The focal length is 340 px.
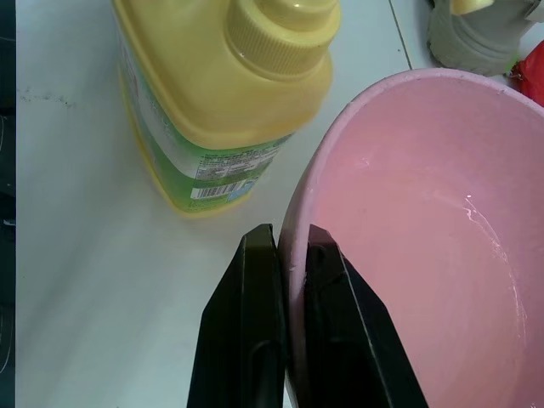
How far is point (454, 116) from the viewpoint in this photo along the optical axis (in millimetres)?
119

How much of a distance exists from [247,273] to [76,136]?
21.7 cm

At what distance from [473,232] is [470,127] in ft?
0.17

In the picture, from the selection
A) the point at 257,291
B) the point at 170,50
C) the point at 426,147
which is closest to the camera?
the point at 257,291

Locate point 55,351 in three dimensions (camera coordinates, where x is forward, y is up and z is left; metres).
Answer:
(0.192, -0.086, 0.123)

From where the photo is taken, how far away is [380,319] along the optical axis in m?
0.06

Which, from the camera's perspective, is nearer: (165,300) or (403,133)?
(403,133)

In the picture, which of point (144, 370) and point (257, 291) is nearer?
point (257, 291)

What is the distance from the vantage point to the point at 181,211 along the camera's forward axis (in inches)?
8.90

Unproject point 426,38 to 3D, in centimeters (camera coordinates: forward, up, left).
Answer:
(38.2, 18.9, -18.1)

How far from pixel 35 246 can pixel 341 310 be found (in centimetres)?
21.1

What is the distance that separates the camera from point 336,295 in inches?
2.52

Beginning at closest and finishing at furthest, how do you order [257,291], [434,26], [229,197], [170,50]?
[257,291], [170,50], [229,197], [434,26]

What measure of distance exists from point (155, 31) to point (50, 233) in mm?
160

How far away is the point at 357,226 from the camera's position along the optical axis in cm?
13.2

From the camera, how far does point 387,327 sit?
6.0 cm

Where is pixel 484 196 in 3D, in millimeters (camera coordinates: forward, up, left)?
(149, 3, -96)

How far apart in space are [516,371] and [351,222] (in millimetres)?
96

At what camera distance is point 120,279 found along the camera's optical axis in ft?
0.70

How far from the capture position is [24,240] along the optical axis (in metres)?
0.20

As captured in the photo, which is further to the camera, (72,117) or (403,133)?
(72,117)

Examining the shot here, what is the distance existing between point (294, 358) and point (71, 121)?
0.782 ft

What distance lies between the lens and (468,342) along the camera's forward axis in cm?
13.9
